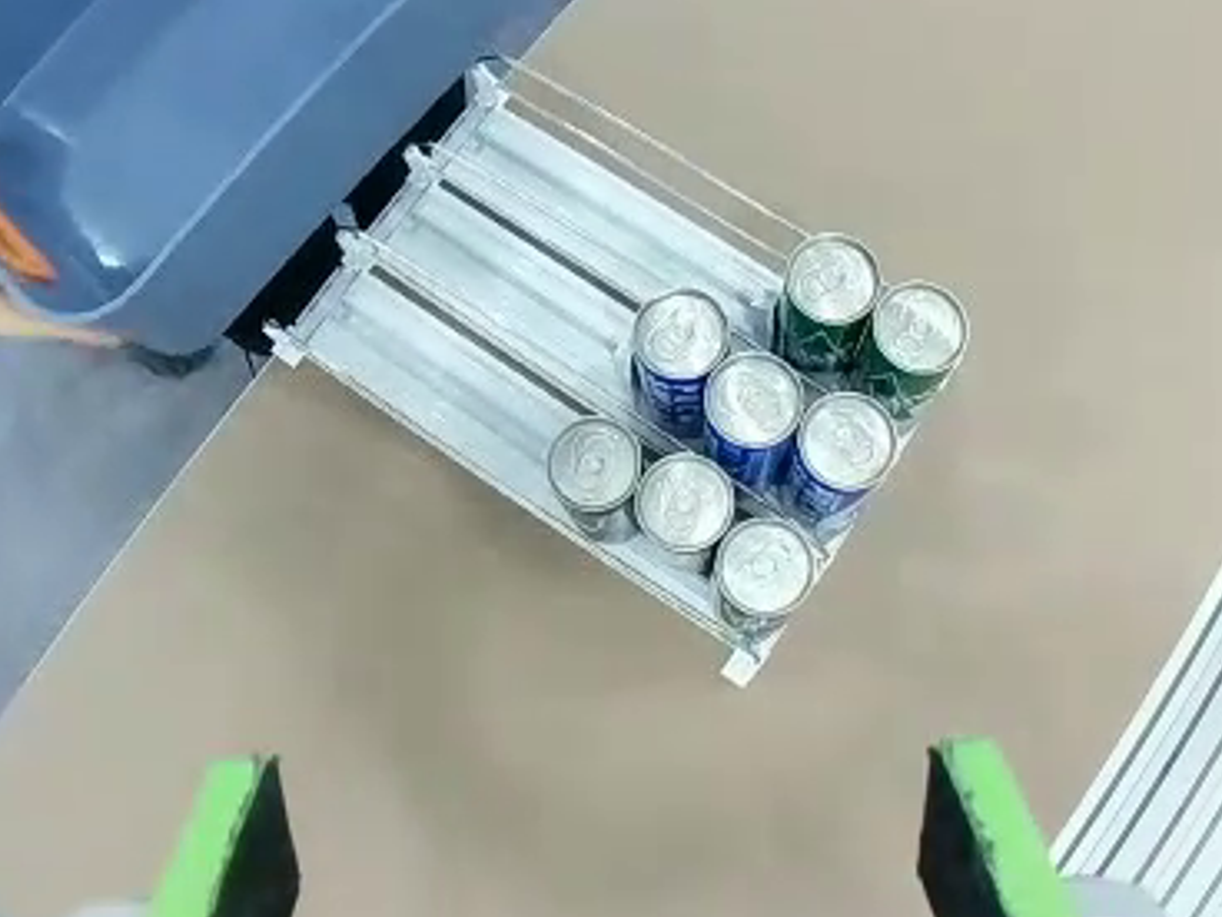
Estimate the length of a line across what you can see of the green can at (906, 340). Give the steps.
Physical size ≈ 5.3 cm
Endpoints: (874, 313), (949, 378)
Apparent size = sqrt((949 - 874)^2 + (378 - 313)^2) = 99 px
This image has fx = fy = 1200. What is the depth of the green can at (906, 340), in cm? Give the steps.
Distance from the camera = focal length * physical size / apparent size = 1200 * 5.3 / 99 = 64.2 cm
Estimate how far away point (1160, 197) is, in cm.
77.6
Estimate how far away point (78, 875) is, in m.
0.703
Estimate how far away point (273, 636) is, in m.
0.739
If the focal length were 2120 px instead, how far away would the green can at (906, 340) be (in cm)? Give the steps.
Distance from the camera = focal length * physical size / apparent size = 2120 * 5.3 / 99 = 113.5 cm
